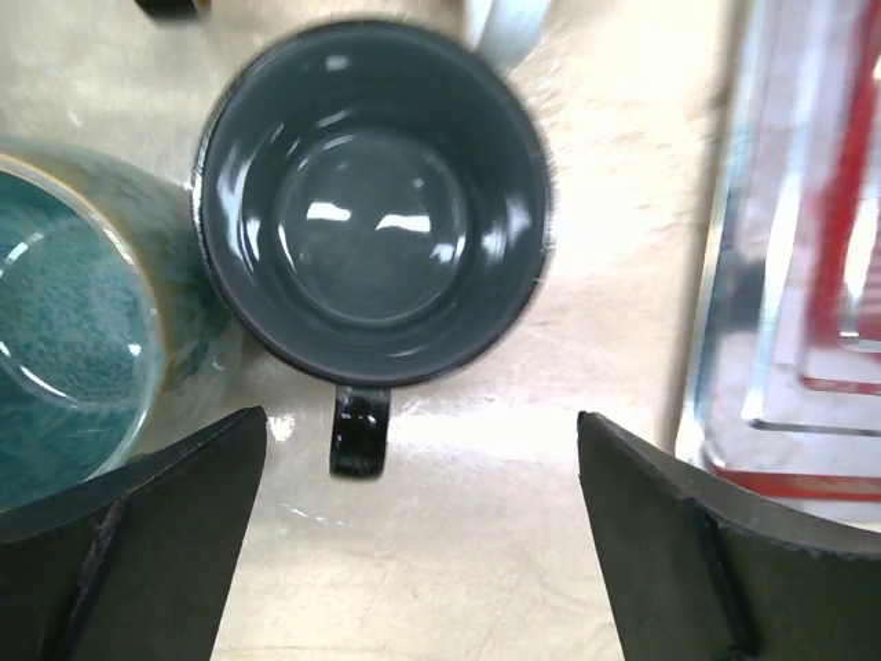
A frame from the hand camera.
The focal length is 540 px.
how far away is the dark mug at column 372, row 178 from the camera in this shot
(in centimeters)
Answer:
20.3 cm
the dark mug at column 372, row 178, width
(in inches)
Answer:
3.4 in
